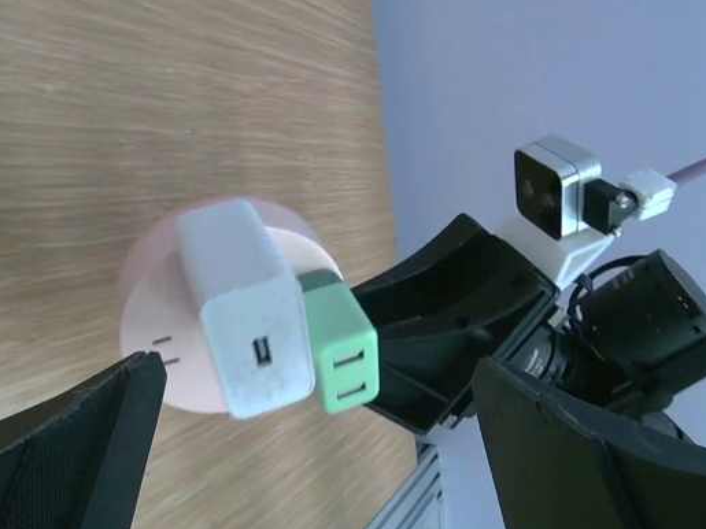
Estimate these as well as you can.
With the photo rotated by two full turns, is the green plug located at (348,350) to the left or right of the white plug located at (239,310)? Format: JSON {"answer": "right"}
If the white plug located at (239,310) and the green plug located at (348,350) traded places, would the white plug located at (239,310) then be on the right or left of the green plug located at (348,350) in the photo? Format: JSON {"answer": "right"}
